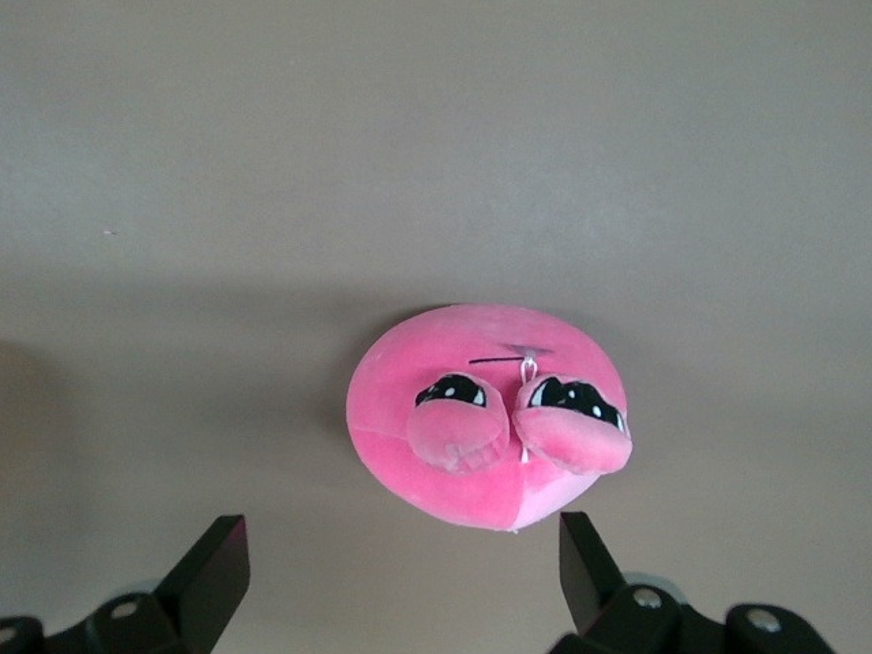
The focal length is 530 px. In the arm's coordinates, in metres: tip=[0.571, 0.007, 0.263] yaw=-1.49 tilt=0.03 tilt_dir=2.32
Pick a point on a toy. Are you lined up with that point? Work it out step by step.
Toy: pixel (485, 412)
Where the gripper would land: (418, 434)
Error right in the picture ≈ 0.032 m
Error up in the picture ≈ 0.010 m
Picture right, in the arm's axes = (cos(yaw), sin(yaw)) = (cos(-1.49), sin(-1.49)) = (0.081, -0.997)
Picture up, in the arm's axes = (-sin(yaw), cos(yaw)) = (0.997, 0.081)
Move = error right × picture right + error up × picture up = 0.032 × (0.081, -0.997) + 0.010 × (0.997, 0.081) = (0.013, -0.031) m
Goal = tip + move = (0.571, 0.007) + (0.013, -0.031) = (0.584, -0.024) m
Length of the move = √(0.013² + (-0.031)²) = 0.034 m
Lined up (within 0.02 m)? 0.034 ≥ 0.02, so no
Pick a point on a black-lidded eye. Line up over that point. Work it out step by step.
Black-lidded eye: pixel (455, 387)
Where the gripper would land: (418, 434)
Error right in the picture ≈ 0.018 m
Error up in the picture ≈ 0.018 m
Picture right, in the arm's axes = (cos(yaw), sin(yaw)) = (cos(-1.49), sin(-1.49)) = (0.081, -0.997)
Picture up, in the arm's axes = (-sin(yaw), cos(yaw)) = (0.997, 0.081)
Move = error right × picture right + error up × picture up = 0.018 × (0.081, -0.997) + 0.018 × (0.997, 0.081) = (0.019, -0.016) m
Goal = tip + move = (0.571, 0.007) + (0.019, -0.016) = (0.590, -0.009) m
Length of the move = √(0.019² + (-0.016)²) = 0.025 m
Lined up before the move (within 0.02 m)? 0.025 ≥ 0.02, so no
